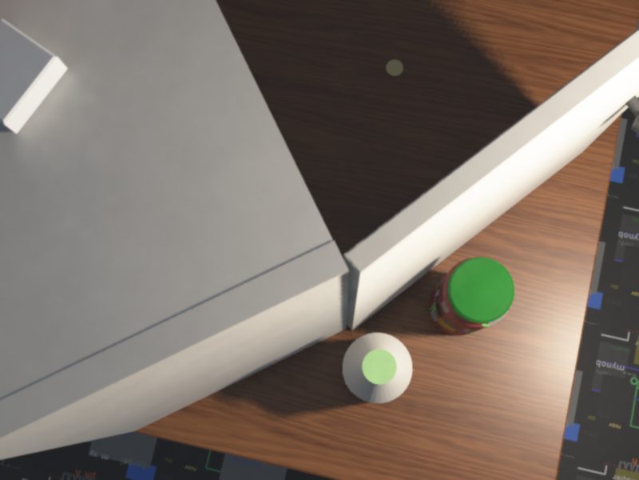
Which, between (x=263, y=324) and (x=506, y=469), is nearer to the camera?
(x=263, y=324)

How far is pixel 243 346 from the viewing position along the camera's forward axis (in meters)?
0.58

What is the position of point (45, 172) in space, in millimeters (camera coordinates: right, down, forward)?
(-147, -36, 471)

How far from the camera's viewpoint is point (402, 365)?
788 millimetres

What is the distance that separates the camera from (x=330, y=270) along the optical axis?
0.46m

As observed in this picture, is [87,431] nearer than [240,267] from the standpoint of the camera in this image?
No

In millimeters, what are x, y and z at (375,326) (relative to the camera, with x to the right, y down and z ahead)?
(58, 90, 917)

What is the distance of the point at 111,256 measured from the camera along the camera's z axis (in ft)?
1.52

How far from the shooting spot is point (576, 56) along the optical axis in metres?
0.96

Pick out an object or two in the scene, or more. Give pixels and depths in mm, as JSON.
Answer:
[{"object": "coin", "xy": [394, 67], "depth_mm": 961}, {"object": "block", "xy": [24, 75], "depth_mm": 460}]

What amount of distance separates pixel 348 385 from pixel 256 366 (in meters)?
0.09

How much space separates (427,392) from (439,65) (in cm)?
35.4

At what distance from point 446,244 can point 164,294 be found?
1.090 feet

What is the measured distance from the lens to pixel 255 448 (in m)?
0.90

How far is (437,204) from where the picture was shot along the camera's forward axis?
1.517ft

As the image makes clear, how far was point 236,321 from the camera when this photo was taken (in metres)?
0.46

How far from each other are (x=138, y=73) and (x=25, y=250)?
113 millimetres

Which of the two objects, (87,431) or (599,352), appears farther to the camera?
(599,352)
